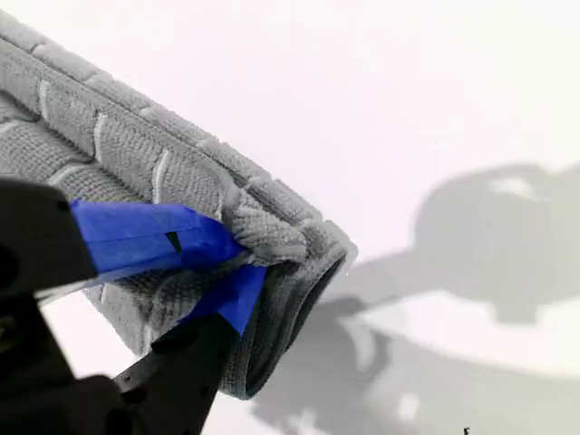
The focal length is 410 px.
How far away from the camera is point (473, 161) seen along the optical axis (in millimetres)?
146

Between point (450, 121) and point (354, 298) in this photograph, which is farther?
point (354, 298)

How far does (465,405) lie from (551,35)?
0.136 m

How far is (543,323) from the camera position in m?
0.146

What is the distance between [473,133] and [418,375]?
9.7 cm

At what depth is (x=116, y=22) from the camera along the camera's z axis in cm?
16.8

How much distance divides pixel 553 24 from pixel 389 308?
115mm

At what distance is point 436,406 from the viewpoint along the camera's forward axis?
165mm

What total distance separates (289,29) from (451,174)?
79 mm

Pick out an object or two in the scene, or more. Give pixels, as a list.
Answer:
- towel [137,154]

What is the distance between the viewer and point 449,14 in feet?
0.442

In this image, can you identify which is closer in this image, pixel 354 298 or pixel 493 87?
pixel 493 87

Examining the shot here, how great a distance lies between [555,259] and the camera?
0.148 m

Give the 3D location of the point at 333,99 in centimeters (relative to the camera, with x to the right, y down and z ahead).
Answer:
(1.5, -4.4, 15.3)

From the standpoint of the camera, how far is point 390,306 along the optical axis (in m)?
0.170

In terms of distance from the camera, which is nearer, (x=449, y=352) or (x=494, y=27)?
(x=494, y=27)

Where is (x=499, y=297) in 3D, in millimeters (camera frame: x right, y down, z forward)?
(78, 30, 155)

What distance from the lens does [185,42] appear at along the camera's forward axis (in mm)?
163
